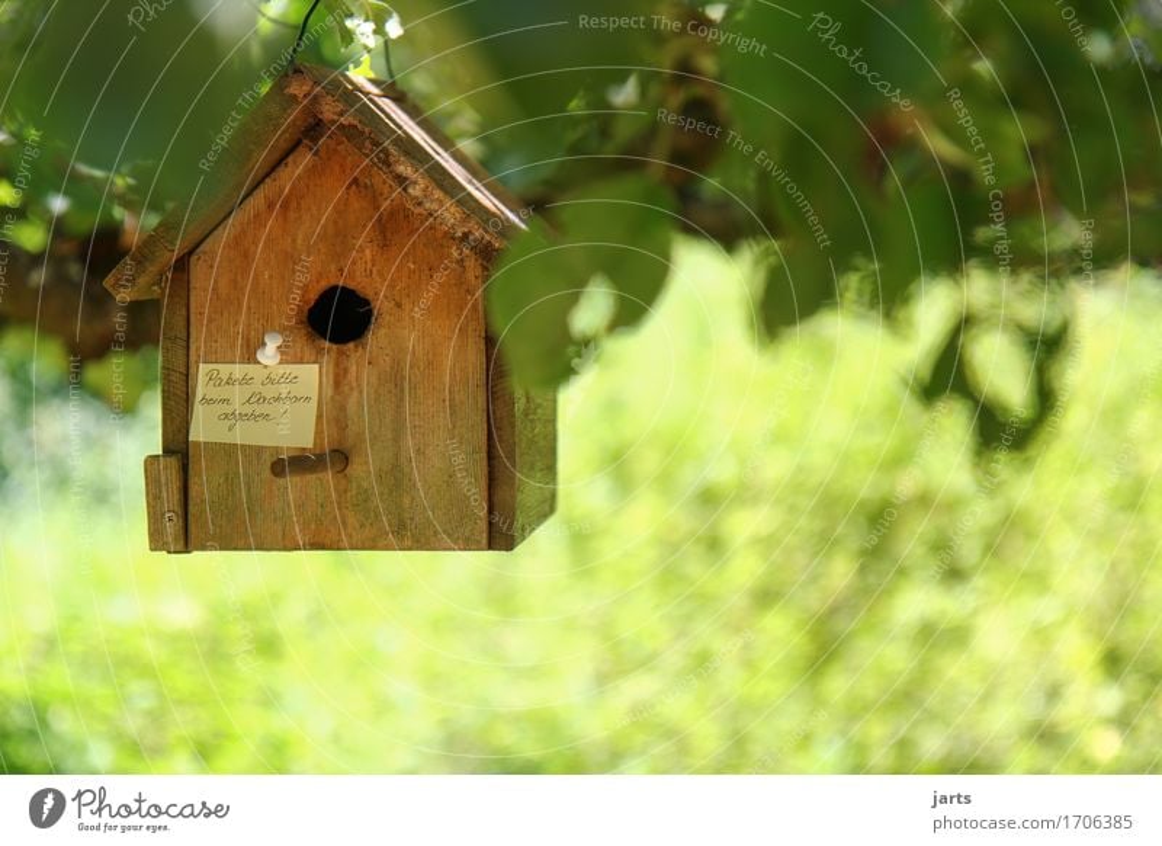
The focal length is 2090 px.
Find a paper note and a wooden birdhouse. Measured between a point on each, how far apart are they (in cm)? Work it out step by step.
Paper note: pixel (256, 404), depth: about 95.5 cm
Wooden birdhouse: pixel (336, 337), depth: about 96.9 cm
Difference in the image plane: about 4.7 cm
Depth difference = 96.9 - 95.5 = 1.4 cm
Distance = sqrt(difference in the image plane^2 + depth difference^2) = sqrt(4.7^2 + 1.4^2) = 4.9 cm
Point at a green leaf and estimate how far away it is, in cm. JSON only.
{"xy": [536, 305], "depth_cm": 88.2}
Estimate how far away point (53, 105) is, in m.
1.010
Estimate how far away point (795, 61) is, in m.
0.843
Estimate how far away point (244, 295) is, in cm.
96.5
